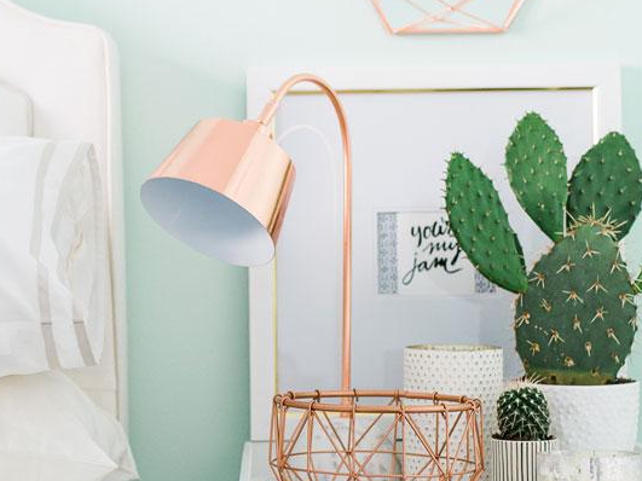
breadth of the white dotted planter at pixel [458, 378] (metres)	0.11
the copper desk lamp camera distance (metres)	1.76
